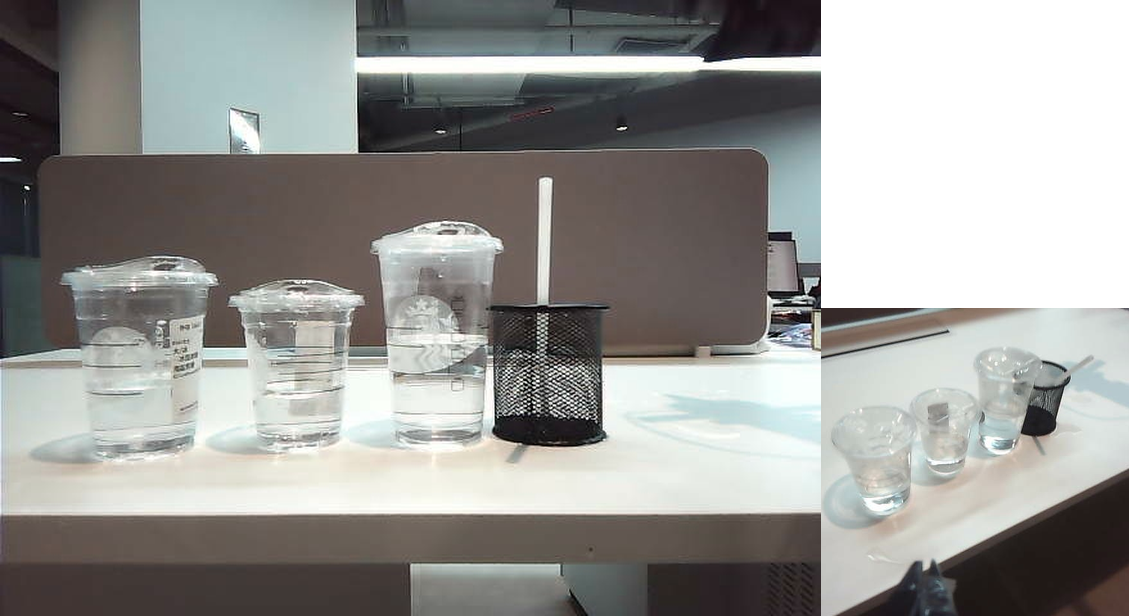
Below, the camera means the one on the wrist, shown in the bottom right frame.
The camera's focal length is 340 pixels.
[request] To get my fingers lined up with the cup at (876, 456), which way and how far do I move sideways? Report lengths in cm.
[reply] left: 8.1
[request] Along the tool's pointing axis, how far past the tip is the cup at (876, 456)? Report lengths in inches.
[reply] 9.6
